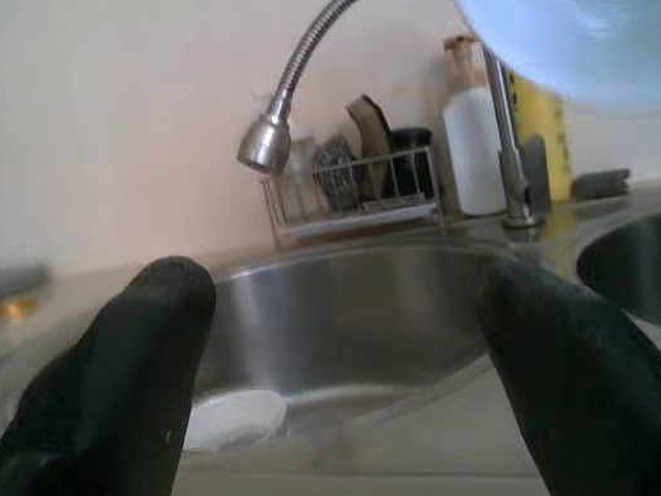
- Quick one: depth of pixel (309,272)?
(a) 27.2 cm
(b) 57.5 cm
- b
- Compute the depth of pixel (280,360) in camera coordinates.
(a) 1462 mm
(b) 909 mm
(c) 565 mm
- c
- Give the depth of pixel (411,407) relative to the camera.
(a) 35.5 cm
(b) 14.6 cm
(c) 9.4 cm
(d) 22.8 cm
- d
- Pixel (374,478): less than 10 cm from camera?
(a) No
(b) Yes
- a
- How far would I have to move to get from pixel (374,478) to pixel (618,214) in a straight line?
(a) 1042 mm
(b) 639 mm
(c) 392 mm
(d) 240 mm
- c
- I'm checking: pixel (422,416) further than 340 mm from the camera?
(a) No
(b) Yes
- a
